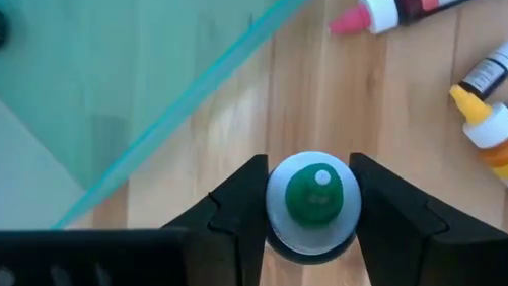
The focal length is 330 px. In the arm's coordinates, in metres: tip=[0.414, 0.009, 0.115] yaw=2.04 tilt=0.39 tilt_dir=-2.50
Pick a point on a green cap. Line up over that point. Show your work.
Green cap: at (314, 187)
Going straight down, the gripper lands at: (312, 170)
Error right in the picture ≈ 0.000 m
Error up in the picture ≈ 0.000 m
Picture right, in the arm's axes = (cos(yaw), sin(yaw)) = (cos(2.04), sin(2.04)) = (-0.452, 0.892)
Picture up, in the arm's axes = (-sin(yaw), cos(yaw)) = (-0.892, -0.452)
Move = error right · picture right + error up · picture up = 0.000 · (-0.452, 0.892) + 0.000 · (-0.892, -0.452) = (0.000, 0.000) m
Target = tip + move = (0.414, 0.009) + (0.000, 0.000) = (0.414, 0.009) m
Length of the move = √(0.000² + 0.000²) = 0.000 m
Lined up before moving (within 0.02 m)? 0.000 < 0.02, so yes
